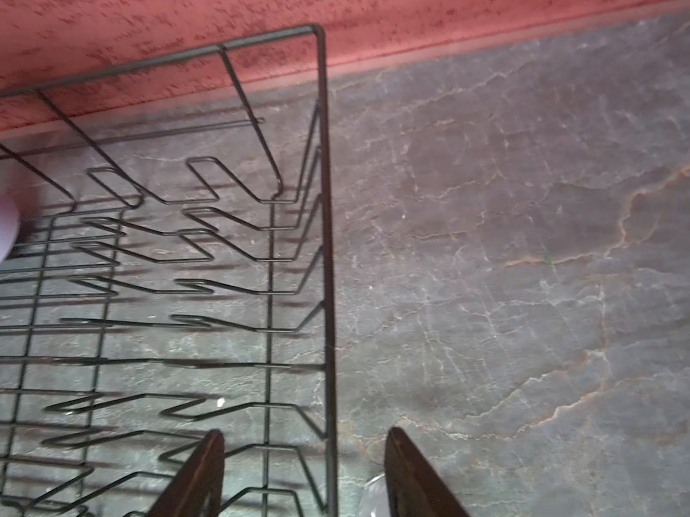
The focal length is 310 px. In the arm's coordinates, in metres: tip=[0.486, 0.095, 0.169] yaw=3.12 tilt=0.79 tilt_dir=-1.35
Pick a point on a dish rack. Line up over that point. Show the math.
Dish rack: at (50, 379)
Spot straight below the gripper: (343, 401)
Offset right in the image: about -0.271 m
Offset up in the image: about 0.013 m
Image right, in the arm's axes = (cos(yaw), sin(yaw)) = (cos(3.12), sin(3.12)) = (-1.000, 0.022)
Image up, in the arm's axes = (-sin(yaw), cos(yaw)) = (-0.022, -1.000)
Move = offset right * image right + offset up * image up = -0.271 * (-1.000, 0.022) + 0.013 * (-0.022, -1.000) = (0.271, -0.019) m
Goal = tip + move = (0.486, 0.095) + (0.271, -0.019) = (0.757, 0.076) m
Distance to move = sqrt(0.271^2 + (-0.019)^2) = 0.272 m
Lined up already (within 0.02 m)? 0.272 >= 0.02, so no
